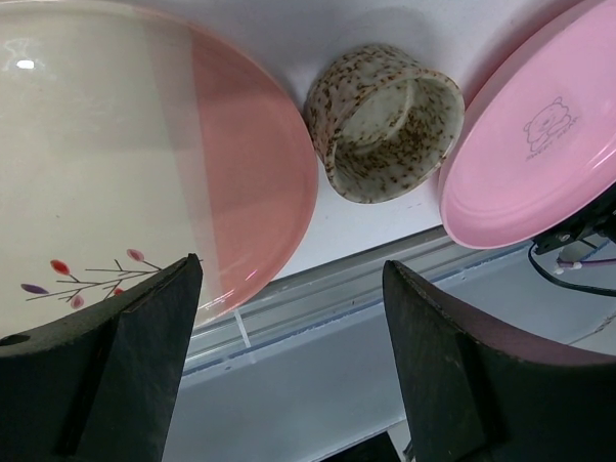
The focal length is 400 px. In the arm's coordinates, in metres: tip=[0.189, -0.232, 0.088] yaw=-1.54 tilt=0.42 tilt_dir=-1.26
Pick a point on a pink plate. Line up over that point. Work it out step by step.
Pink plate: pixel (547, 141)
Spot straight below the gripper: (237, 157)
Gap right in the picture ≈ 0.230 m
Gap up in the picture ≈ -0.046 m (measured parallel to the ground, though from here the point appears above the landing spot)
Picture right, in the arm's axes = (cos(yaw), sin(yaw)) = (cos(-1.54), sin(-1.54)) = (0.031, -1.000)
Picture up, in the arm's axes = (-sin(yaw), cos(yaw)) = (1.000, 0.031)
Move = gap right × picture right + gap up × picture up = 0.230 × (0.031, -1.000) + (-0.046) × (1.000, 0.031) = (-0.039, -0.231) m
Target = tip + move = (0.189, -0.232) + (-0.039, -0.231) = (0.150, -0.463) m
Length of the move = √((-0.039)² + (-0.231)²) = 0.234 m
Lined up already (within 0.02 m)? 0.234 ≥ 0.02, so no
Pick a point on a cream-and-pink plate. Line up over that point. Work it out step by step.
Cream-and-pink plate: pixel (140, 144)
Spot straight below the gripper: (237, 157)
Gap right in the picture ≈ -0.041 m
Gap up in the picture ≈ 0.017 m
Picture right, in the arm's axes = (cos(yaw), sin(yaw)) = (cos(-1.54), sin(-1.54)) = (0.031, -1.000)
Picture up, in the arm's axes = (-sin(yaw), cos(yaw)) = (1.000, 0.031)
Move = gap right × picture right + gap up × picture up = -0.041 × (0.031, -1.000) + 0.017 × (1.000, 0.031) = (0.016, 0.042) m
Target = tip + move = (0.189, -0.232) + (0.016, 0.042) = (0.205, -0.190) m
Length of the move = √(0.016² + 0.042²) = 0.045 m
Lined up already (within 0.02 m)? 0.045 ≥ 0.02, so no
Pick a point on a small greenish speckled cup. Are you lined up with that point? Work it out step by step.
Small greenish speckled cup: pixel (384, 114)
Spot straight below the gripper: (237, 157)
Gap right in the picture ≈ 0.082 m
Gap up in the picture ≈ 0.007 m
Picture right, in the arm's axes = (cos(yaw), sin(yaw)) = (cos(-1.54), sin(-1.54)) = (0.031, -1.000)
Picture up, in the arm's axes = (-sin(yaw), cos(yaw)) = (1.000, 0.031)
Move = gap right × picture right + gap up × picture up = 0.082 × (0.031, -1.000) + 0.007 × (1.000, 0.031) = (0.010, -0.082) m
Target = tip + move = (0.189, -0.232) + (0.010, -0.082) = (0.199, -0.314) m
Length of the move = √(0.010² + (-0.082)²) = 0.083 m
Lined up (within 0.02 m)? 0.083 ≥ 0.02, so no
